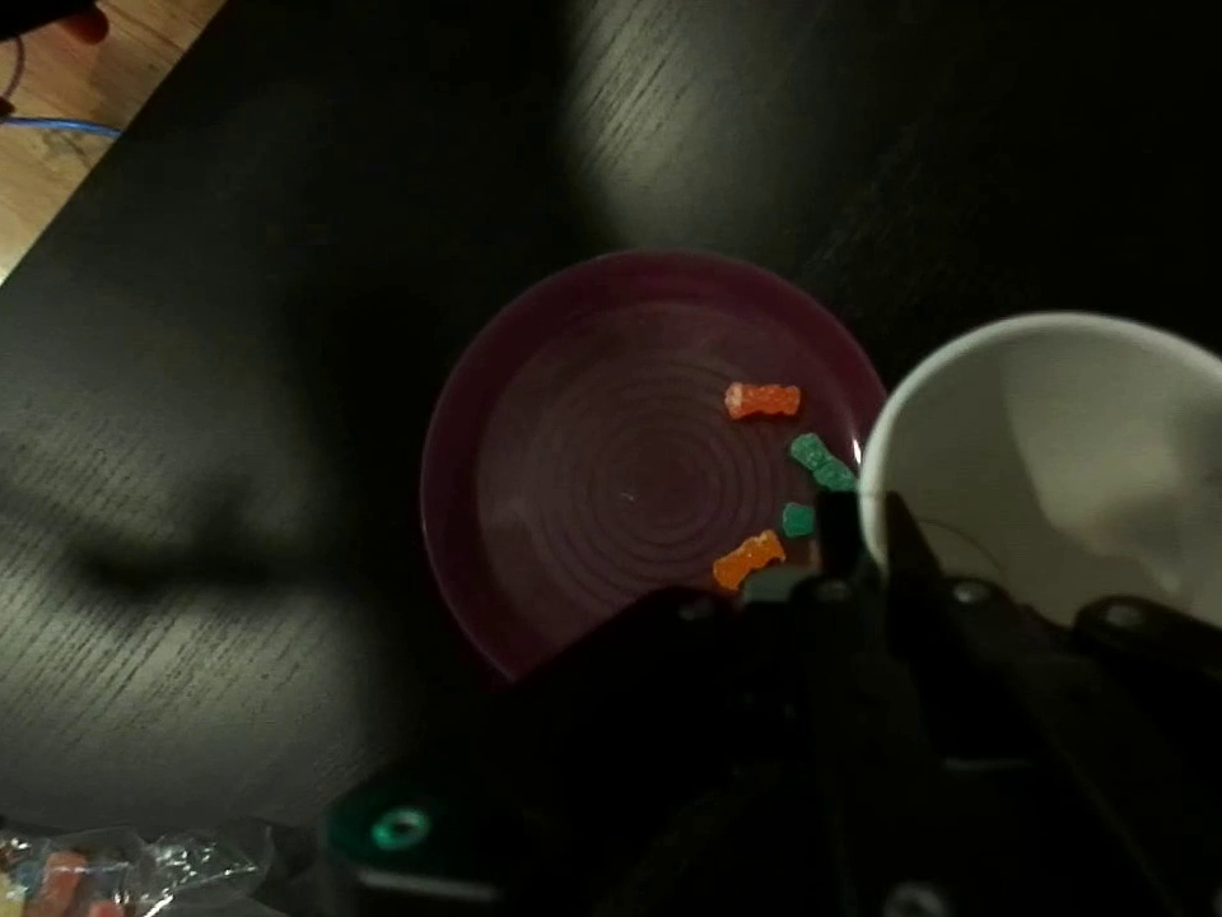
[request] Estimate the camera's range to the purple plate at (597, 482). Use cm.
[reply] Maybe 37.3 centimeters.
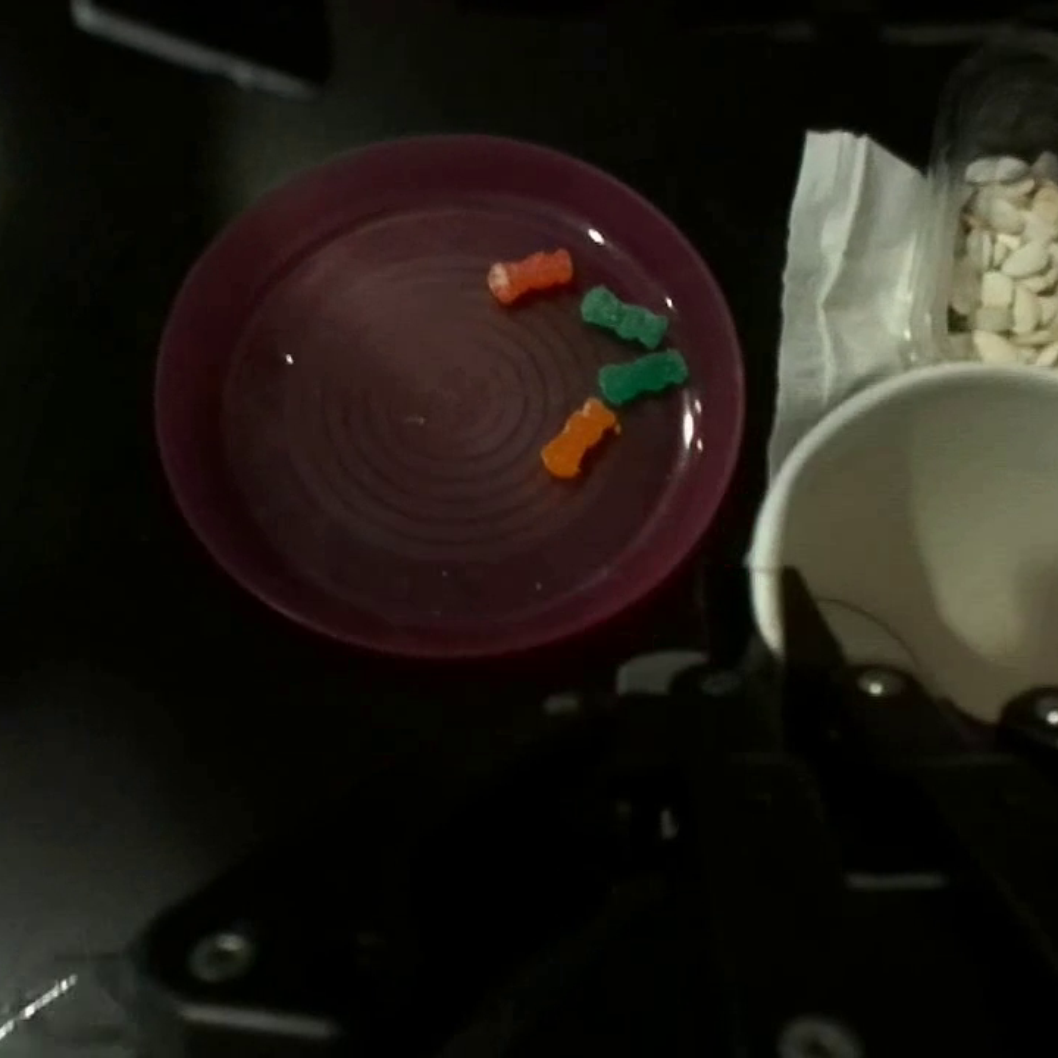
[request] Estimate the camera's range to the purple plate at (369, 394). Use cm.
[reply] Maybe 35.8 centimeters.
